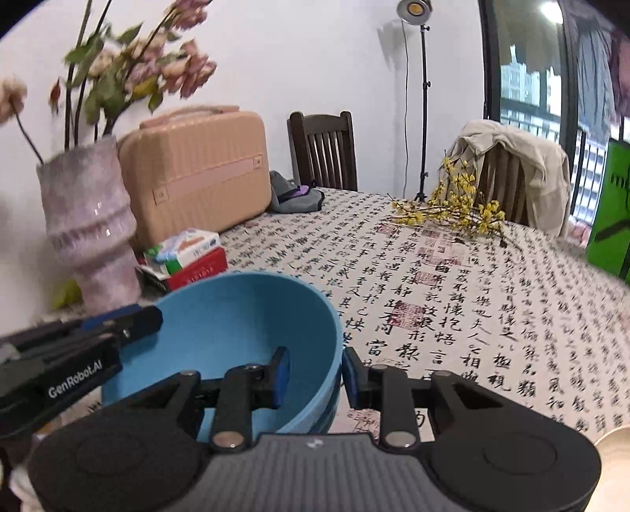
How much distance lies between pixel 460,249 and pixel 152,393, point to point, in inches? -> 21.2 in
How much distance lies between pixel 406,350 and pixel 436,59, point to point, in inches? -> 73.9 in
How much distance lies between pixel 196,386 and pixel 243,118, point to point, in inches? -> 23.0 in
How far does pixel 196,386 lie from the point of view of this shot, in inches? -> 3.3 in
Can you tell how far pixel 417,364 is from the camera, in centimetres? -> 28.3 cm
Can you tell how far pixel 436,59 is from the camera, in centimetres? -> 129.3 cm
